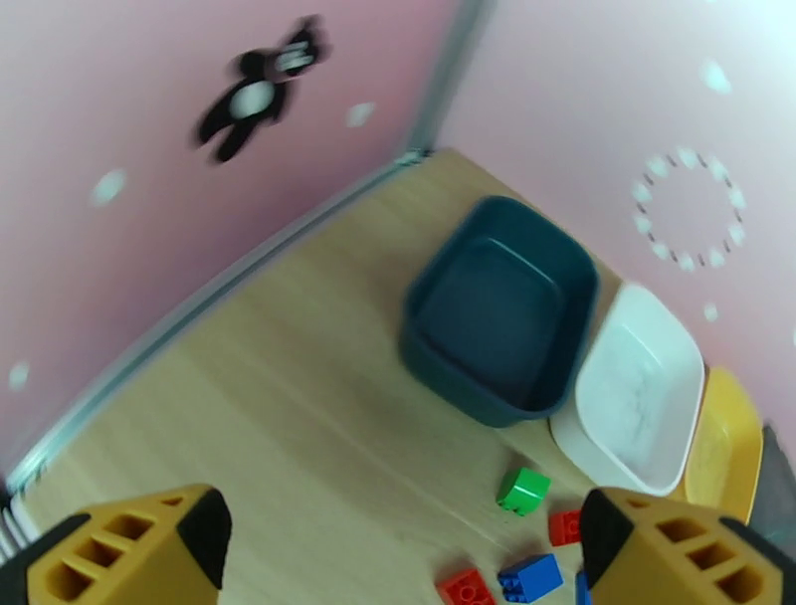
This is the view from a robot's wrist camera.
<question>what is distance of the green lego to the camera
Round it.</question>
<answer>31 cm</answer>
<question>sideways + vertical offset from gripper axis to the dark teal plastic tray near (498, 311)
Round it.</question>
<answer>right 10 cm / down 12 cm</answer>
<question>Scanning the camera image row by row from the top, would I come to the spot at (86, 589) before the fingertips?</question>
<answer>no</answer>
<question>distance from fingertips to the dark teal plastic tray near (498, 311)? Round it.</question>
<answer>37 cm</answer>
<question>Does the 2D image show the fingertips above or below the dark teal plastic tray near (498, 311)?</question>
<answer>below</answer>
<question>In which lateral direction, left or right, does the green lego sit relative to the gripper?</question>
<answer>right</answer>
